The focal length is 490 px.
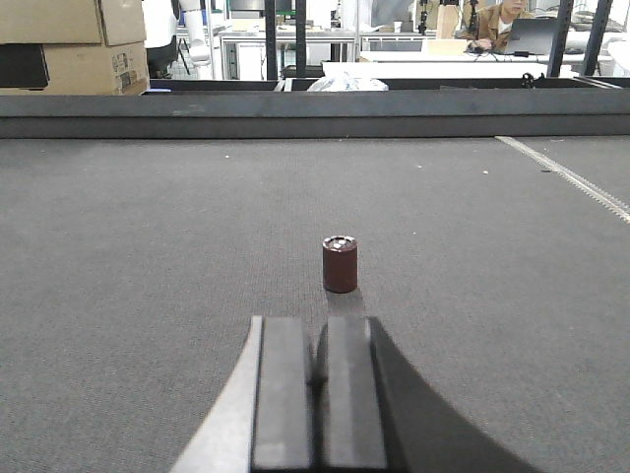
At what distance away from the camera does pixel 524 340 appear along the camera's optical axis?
0.361 metres

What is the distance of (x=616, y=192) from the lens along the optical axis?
2.081ft

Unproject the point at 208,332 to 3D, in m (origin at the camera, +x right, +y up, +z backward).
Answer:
(-0.082, -0.084, -0.372)

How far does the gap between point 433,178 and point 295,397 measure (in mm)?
633

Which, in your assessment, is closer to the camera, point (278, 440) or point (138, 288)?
point (278, 440)

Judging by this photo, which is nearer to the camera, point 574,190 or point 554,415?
point 554,415

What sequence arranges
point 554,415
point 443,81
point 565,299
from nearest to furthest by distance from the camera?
point 554,415 → point 565,299 → point 443,81

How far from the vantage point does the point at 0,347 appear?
14.02 inches

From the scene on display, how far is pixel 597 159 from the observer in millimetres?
761

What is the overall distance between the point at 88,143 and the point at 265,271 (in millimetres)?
559

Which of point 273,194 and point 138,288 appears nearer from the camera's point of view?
point 138,288

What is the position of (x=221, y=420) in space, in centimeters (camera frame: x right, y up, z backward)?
(-1.6, -3.3, -8.2)

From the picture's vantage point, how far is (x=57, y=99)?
2.785 ft

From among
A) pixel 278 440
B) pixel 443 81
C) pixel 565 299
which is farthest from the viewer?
pixel 443 81

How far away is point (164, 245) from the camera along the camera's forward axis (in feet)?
1.650

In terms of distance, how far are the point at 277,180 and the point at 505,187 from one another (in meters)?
0.308

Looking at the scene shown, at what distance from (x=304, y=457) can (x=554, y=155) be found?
82.0 centimetres

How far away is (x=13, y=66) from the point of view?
85.8 cm

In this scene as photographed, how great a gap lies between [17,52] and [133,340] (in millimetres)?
725

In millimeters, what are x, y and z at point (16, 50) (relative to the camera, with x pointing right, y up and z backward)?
(-517, 296, -847)

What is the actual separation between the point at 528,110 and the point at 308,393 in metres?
0.901

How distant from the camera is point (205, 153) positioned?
0.805m

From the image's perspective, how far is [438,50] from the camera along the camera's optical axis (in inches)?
101.51
